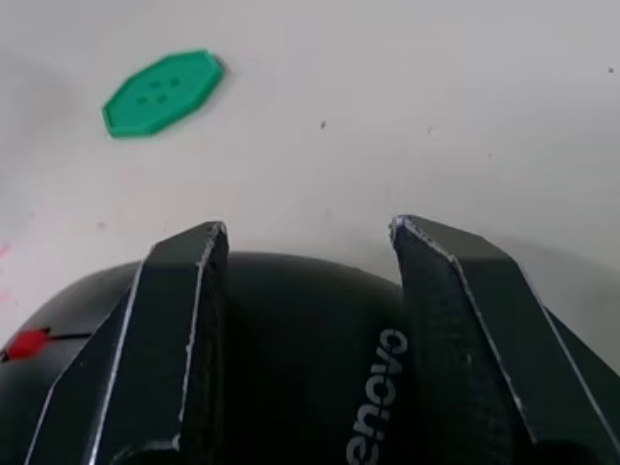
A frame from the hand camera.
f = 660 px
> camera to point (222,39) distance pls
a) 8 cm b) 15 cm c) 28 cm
c
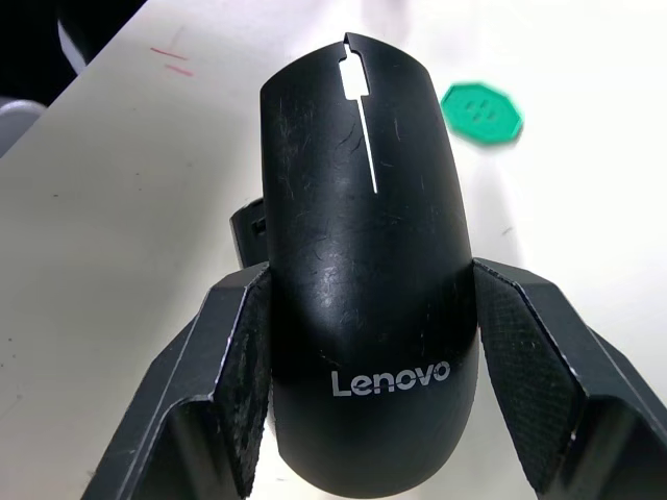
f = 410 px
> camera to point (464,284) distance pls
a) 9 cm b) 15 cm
a
